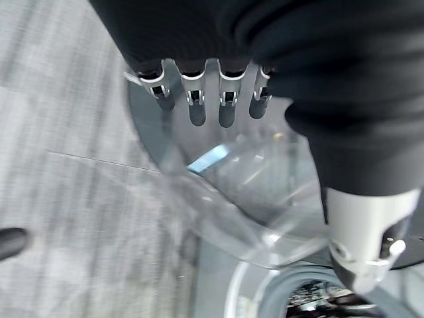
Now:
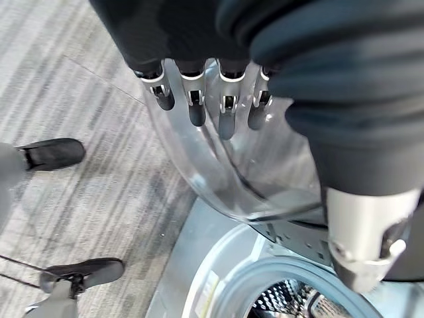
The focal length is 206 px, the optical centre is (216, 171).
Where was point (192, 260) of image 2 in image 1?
[220, 292]
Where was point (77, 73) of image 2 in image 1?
[63, 162]
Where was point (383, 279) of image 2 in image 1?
hidden
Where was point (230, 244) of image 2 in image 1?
[249, 267]
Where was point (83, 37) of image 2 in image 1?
[57, 127]
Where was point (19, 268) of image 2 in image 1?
out of view
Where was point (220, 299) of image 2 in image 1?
[257, 317]
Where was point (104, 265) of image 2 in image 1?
out of view
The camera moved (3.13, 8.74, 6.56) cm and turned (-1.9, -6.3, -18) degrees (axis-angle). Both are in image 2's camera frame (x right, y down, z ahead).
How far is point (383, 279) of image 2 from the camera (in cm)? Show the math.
In image 1: hidden, so can't triangulate
Estimated depth ≈ 21.6 cm
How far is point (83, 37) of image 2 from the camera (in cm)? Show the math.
In image 1: (57, 127)
Lens distortion: small
Corrected for the turn = (57, 127) rotated by (1.9, 6.3, 18) degrees = (109, 82)
Shift in y = 82 - 37 = 45 px
Pixels from centre = 82 - 171 = -89 px
Depth = (focal length · move down - pixels from centre · move ahead) / shift = (206 · 8.74 - (-89) · 6.56) / 45 = (1800.44 - (-583.84)) / 45 = 2384.28 / 45 = 53.0 cm
